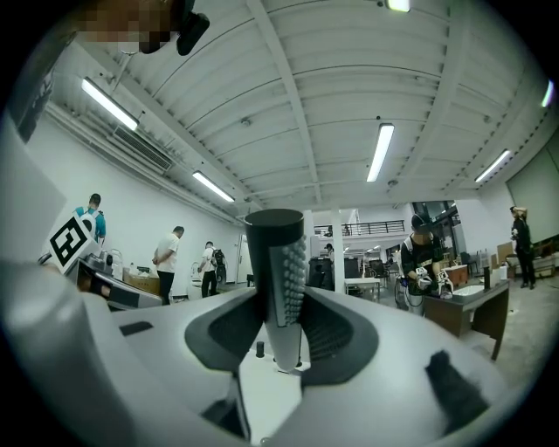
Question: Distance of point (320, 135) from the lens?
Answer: 1.8m

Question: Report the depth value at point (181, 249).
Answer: 3.0m

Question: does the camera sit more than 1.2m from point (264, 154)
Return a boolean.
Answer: True

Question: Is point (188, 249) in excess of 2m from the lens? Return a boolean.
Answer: True

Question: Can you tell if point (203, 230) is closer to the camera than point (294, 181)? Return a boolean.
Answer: False

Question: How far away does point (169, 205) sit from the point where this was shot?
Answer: 2.8m

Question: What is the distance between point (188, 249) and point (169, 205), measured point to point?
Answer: 1.3m

